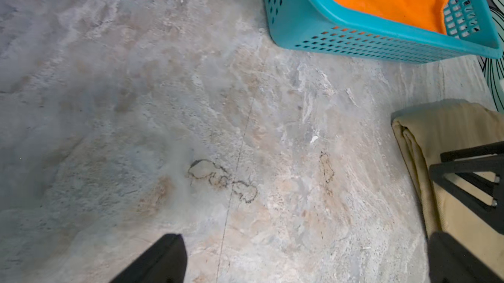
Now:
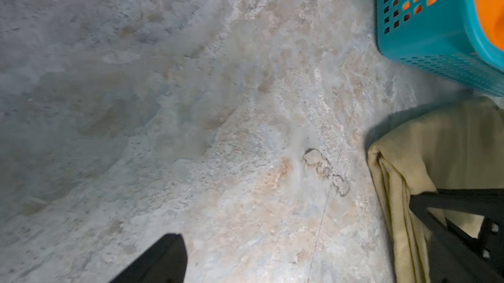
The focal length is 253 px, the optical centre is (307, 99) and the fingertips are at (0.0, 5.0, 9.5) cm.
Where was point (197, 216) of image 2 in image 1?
[38, 271]
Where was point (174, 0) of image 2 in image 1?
out of view
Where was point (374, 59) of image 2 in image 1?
[270, 52]
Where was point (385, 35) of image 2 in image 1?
[273, 25]
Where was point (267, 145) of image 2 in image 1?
[135, 168]
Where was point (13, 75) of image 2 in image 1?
out of view
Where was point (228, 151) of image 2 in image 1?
[79, 186]
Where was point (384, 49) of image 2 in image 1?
[278, 40]
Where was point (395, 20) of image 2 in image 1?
[275, 8]
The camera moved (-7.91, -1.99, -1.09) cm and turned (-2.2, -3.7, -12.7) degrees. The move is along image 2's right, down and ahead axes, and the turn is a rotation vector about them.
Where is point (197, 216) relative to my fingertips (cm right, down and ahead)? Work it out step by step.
In image 1: (38, 271)
Lens distortion: small
Corrected for the turn = (38, 271) rotated by (2.2, 3.7, 12.7) degrees = (48, 191)
Parallax in x = 48 - 197 = -149 px
Pixels from centre = 48 - 307 = -259 px
Depth = (focal length * move right - pixels from centre * move ahead) / parallax = (253 * (-7.91) - (-259) * (-1.09)) / (-149) = (-2001.23 - 282.31) / (-149) = -2283.54 / (-149) = 15.3 cm
Right of the camera ≈ -6.7 cm
Down from the camera ≈ 6.7 cm
From the fingertips = (right, down, depth) - fingertips = (-6.7, 6.7, 15.3) - (0.0, 5.0, 9.5) = (-6.7, 1.7, 5.8) cm
Between the fingers? no
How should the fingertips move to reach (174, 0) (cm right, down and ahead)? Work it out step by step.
In image 1: out of view, so can't triangulate
Estimated depth ≈ 16.3 cm
Right of the camera ≈ -8.6 cm
Down from the camera ≈ -6.0 cm
From the fingertips = (right, down, depth) - fingertips = (-8.6, -6.0, 16.3) - (0.0, 5.0, 9.5) = (-8.6, -11.0, 6.8) cm
Between the fingers? no
